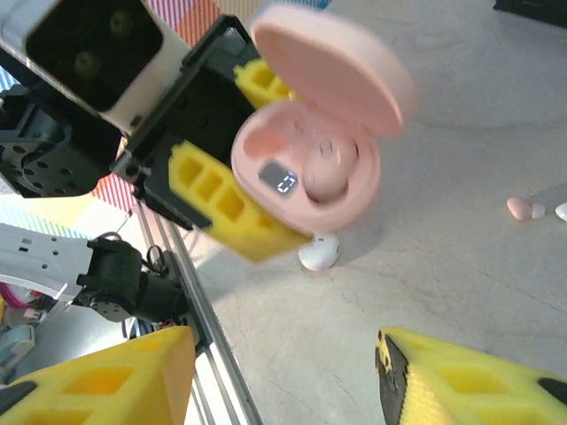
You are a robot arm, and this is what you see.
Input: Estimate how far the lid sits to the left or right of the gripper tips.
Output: Right 1.3cm.
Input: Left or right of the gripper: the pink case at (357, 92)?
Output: Right.
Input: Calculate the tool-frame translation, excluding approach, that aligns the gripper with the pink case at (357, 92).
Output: Right 2.0cm / up 6.0cm.
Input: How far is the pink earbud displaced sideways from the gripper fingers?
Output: Right 1.4cm.
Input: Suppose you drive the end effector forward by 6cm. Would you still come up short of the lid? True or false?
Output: False.
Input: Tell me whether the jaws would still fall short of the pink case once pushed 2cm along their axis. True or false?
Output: True.
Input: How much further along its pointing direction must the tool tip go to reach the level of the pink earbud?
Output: 3.6cm.
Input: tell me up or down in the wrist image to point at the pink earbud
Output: Up.
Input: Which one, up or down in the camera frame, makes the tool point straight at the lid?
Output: Up.
